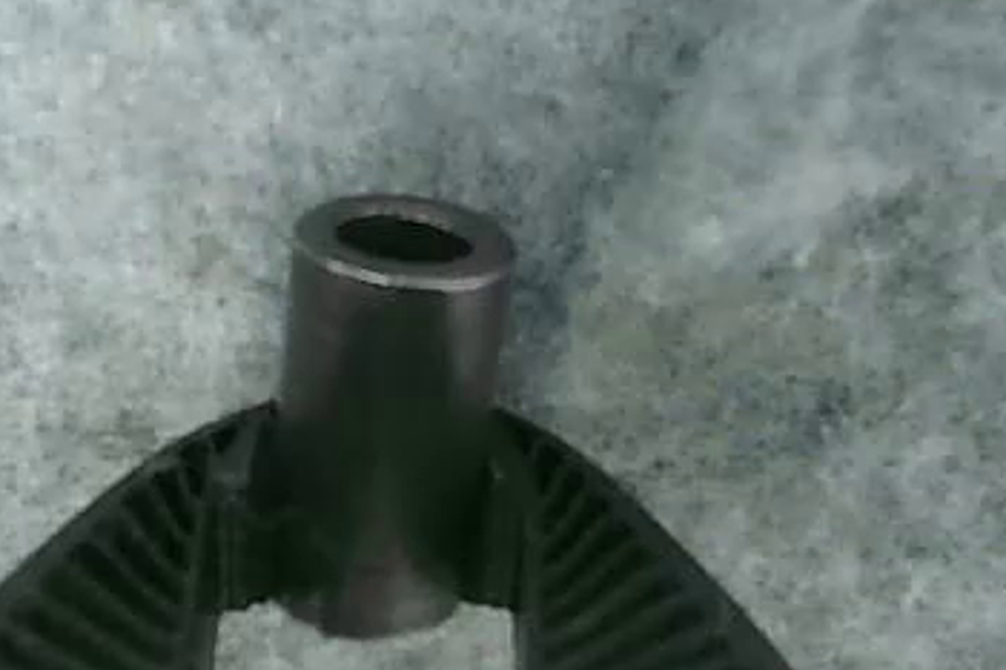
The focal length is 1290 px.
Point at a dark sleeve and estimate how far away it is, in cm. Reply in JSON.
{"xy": [405, 307], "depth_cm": 9.9}
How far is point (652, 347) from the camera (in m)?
0.125
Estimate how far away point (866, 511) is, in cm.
12.9
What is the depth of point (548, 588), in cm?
10.0
